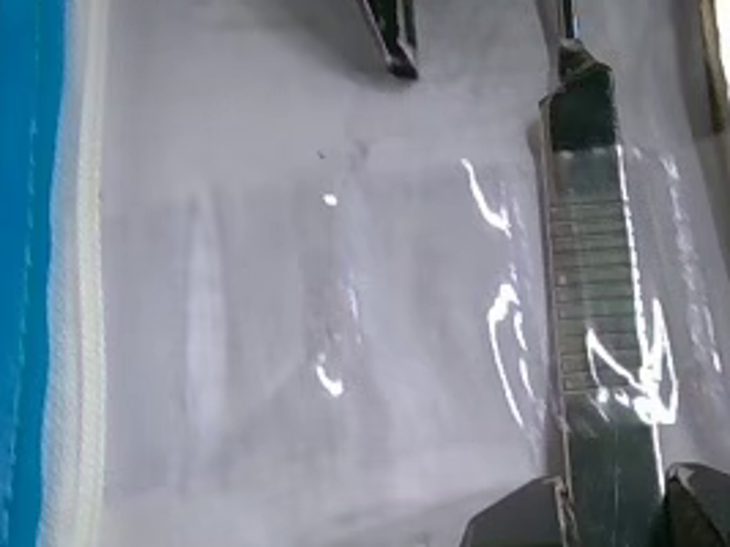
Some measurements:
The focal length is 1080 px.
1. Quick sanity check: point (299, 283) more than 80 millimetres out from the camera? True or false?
True
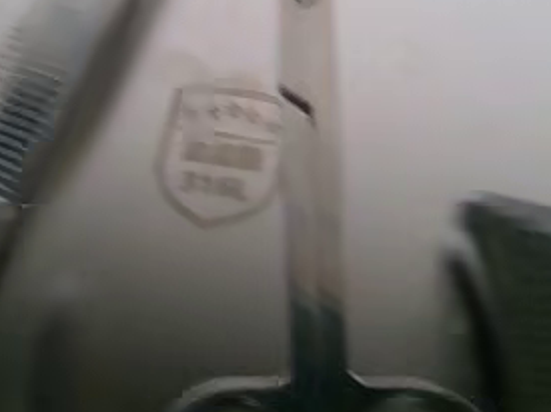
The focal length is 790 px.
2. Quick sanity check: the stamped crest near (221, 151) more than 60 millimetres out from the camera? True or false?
True
